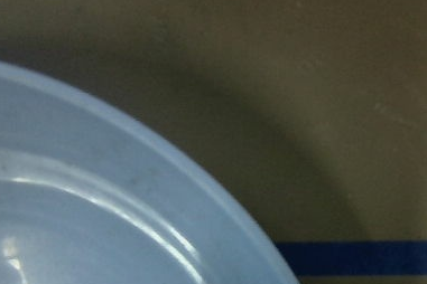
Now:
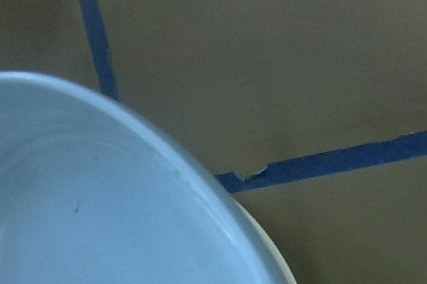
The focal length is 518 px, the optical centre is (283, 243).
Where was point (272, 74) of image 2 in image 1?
out of view
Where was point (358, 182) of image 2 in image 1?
out of view
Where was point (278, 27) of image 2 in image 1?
out of view
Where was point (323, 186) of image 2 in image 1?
out of view
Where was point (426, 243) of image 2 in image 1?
out of view
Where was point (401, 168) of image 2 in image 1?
out of view
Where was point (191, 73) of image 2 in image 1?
out of view
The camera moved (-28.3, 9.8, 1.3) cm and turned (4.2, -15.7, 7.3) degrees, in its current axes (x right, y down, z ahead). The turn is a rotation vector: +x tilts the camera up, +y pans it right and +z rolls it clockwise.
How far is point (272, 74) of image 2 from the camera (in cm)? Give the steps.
Match in image 1: out of view, so can't triangulate
Depth ≈ 22.9 cm
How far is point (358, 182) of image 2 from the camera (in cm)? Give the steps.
Match in image 1: out of view, so can't triangulate
Depth ≈ 22.8 cm
